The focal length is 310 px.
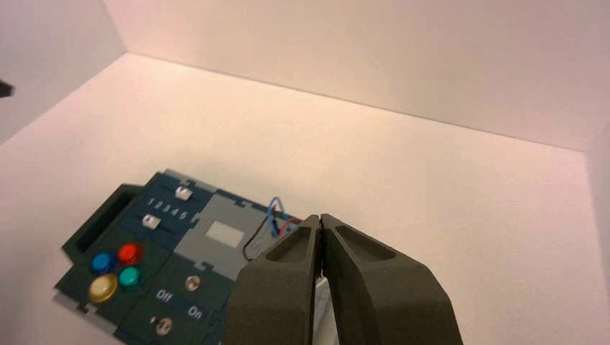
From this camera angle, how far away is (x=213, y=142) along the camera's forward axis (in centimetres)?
64.1

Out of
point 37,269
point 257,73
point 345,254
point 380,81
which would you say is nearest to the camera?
point 345,254

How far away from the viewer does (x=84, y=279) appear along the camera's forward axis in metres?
0.38

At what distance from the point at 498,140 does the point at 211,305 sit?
1.964 feet

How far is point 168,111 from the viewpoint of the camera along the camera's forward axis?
0.71m

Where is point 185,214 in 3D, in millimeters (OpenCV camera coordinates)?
(-167, 63, 434)

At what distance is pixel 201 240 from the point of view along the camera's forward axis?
1.347 ft

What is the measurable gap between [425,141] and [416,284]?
1.936ft

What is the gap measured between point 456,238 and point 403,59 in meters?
0.34

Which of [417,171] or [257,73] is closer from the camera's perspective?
[417,171]

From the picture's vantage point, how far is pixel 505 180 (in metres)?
0.55

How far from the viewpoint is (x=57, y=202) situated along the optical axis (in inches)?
22.22

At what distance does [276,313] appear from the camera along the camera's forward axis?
0.227 feet

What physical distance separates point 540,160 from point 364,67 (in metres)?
0.38

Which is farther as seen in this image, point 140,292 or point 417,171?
point 417,171

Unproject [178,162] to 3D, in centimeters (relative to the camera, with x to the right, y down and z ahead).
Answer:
(-25.2, -1.6, 61.2)

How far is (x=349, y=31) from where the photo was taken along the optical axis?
0.58m

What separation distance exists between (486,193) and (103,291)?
59.6 centimetres

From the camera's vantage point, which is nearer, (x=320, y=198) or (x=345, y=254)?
(x=345, y=254)

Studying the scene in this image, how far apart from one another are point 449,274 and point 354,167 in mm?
240

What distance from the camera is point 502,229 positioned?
0.49 m

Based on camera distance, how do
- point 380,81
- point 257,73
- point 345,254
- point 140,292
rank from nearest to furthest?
point 345,254
point 140,292
point 380,81
point 257,73

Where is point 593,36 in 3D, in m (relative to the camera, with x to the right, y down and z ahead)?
(0.425, -0.198, 0.448)
